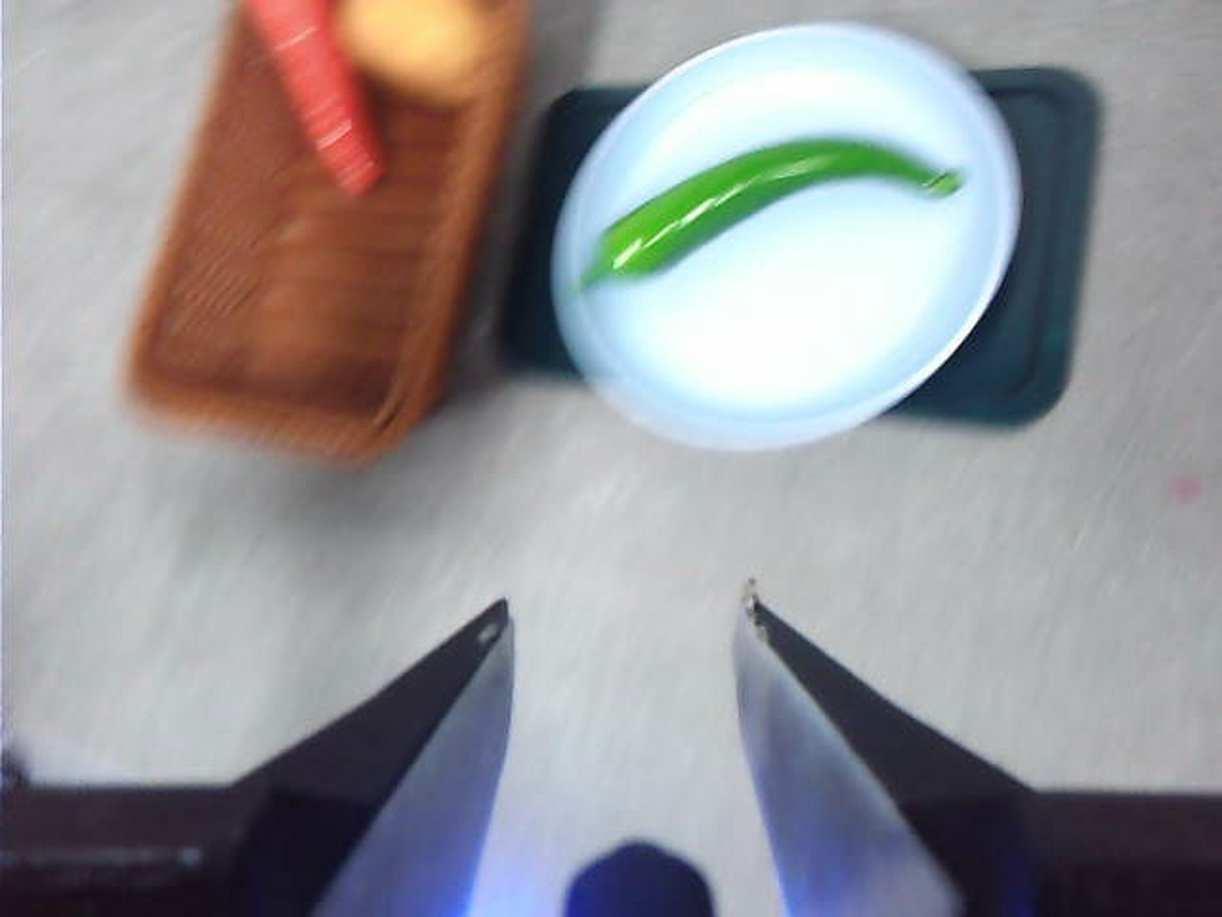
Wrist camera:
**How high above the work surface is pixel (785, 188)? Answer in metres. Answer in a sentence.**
Measured up from the work surface, pixel (785, 188) is at 0.021 m.

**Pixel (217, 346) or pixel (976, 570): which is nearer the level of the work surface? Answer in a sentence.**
The one that's lower is pixel (976, 570).

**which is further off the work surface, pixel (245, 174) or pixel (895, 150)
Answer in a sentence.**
Of pixel (245, 174) and pixel (895, 150), pixel (245, 174) is higher.

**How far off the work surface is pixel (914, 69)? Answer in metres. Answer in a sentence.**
Relative to the work surface, the height of pixel (914, 69) is 0.030 m.

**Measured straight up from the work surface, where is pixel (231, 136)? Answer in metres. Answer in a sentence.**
Pixel (231, 136) is 0.059 m above the work surface.

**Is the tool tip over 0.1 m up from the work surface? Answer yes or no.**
Yes.

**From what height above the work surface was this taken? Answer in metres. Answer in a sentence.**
The camera is 0.378 m above the work surface.

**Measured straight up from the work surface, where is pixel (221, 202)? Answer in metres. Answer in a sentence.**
Relative to the work surface, the height of pixel (221, 202) is 0.051 m.

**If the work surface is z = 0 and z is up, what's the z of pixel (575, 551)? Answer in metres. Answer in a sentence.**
Relative to the work surface, the height of pixel (575, 551) is 0.000 m.

